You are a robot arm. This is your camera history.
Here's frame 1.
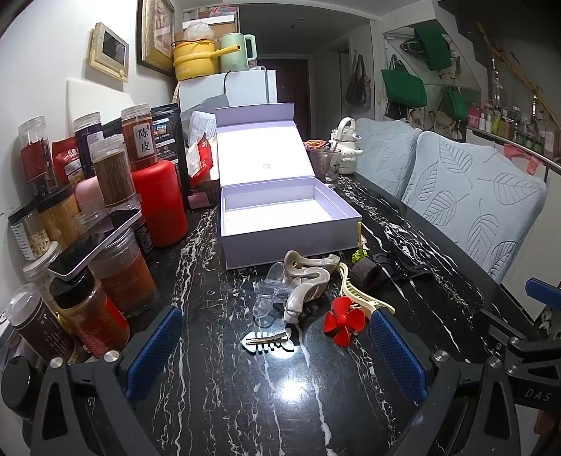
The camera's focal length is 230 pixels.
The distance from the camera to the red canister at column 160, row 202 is 14.2 inches.
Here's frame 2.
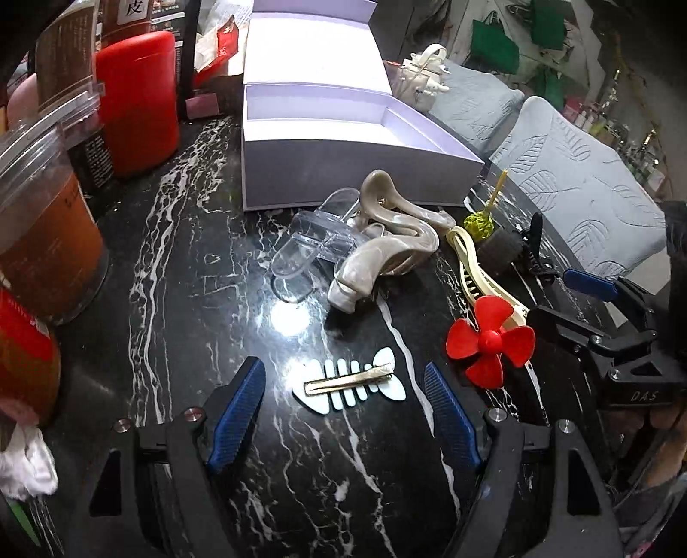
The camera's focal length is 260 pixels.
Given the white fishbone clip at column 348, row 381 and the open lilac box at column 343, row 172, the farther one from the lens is the open lilac box.
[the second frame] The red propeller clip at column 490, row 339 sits 5.1 inches from the camera.
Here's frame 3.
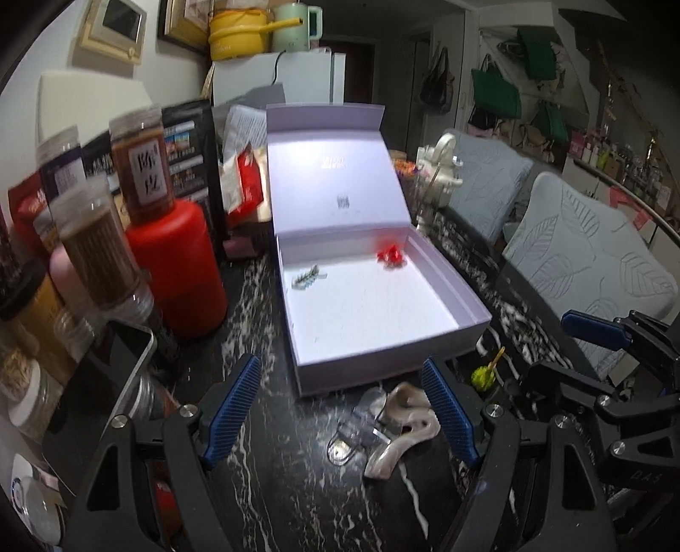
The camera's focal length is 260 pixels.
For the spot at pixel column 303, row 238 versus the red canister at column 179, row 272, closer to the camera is the red canister at column 179, row 272.
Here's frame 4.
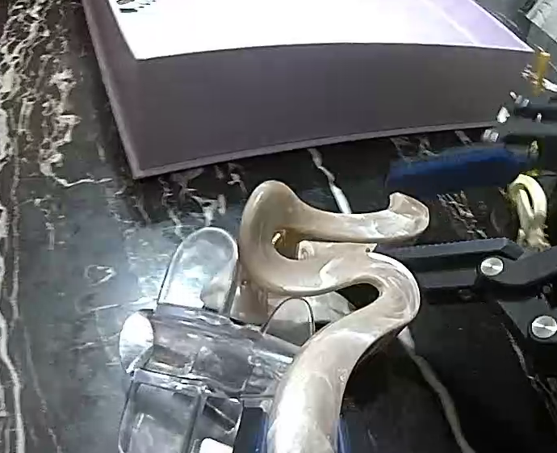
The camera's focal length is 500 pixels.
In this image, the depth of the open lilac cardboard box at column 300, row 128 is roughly 9.0 inches.
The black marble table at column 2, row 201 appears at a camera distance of 7.4 inches.
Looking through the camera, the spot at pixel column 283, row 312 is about 5.7 inches away.
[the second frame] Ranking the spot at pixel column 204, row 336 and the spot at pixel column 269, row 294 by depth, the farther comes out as the spot at pixel column 269, row 294.
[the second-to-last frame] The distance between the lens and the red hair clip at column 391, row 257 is 16.2 inches.
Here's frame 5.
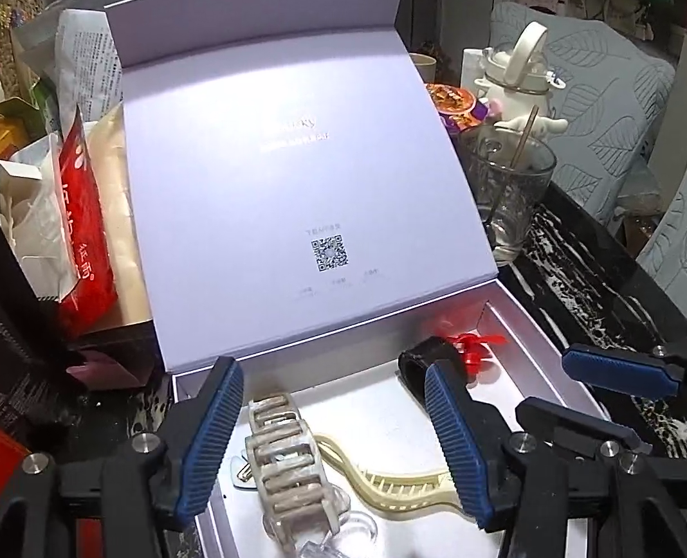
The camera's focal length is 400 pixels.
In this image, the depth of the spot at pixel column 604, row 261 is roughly 13.9 inches.
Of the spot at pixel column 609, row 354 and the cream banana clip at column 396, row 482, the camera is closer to the spot at pixel column 609, row 354.
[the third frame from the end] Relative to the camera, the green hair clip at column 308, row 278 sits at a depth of 15.0 inches.
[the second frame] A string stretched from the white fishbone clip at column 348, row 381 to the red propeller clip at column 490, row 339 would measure 3.2 inches.
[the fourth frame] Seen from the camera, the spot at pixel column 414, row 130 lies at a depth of 10.3 inches.
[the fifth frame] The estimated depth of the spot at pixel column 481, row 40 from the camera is 64.4 inches.
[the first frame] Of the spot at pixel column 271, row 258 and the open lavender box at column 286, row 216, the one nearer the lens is the spot at pixel column 271, row 258.
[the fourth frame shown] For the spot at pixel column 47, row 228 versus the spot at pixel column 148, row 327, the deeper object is the spot at pixel column 47, row 228.
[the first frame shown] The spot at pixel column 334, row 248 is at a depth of 14.3 inches.
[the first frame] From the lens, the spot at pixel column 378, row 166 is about 35.6 inches away.
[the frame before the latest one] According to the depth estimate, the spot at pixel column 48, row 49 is 10.6 inches from the camera.
